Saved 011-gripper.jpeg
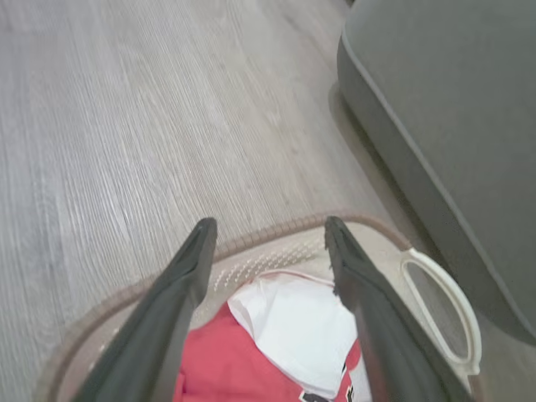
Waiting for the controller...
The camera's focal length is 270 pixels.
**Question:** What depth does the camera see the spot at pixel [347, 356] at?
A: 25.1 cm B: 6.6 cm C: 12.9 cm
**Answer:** A

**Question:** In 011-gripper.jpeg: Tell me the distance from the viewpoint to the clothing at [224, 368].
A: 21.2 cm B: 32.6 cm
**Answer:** A

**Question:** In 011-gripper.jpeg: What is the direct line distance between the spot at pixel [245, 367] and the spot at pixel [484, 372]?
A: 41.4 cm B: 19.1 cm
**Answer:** A

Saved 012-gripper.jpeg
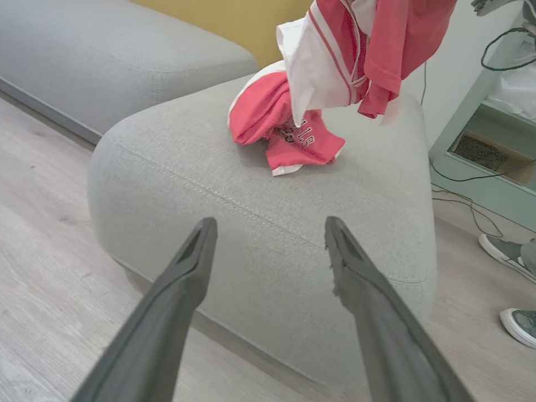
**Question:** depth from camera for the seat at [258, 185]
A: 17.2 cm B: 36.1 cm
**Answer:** B

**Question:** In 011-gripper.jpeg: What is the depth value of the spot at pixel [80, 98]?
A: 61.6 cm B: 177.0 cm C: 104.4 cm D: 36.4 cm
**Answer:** D

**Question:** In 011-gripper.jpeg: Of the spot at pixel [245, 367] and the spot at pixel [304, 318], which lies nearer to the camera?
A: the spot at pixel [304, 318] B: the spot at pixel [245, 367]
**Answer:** B

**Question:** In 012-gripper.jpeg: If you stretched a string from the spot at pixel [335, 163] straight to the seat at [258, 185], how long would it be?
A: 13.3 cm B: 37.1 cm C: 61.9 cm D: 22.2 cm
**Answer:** A

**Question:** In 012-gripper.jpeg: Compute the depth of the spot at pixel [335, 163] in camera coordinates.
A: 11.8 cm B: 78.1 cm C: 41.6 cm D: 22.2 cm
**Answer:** C

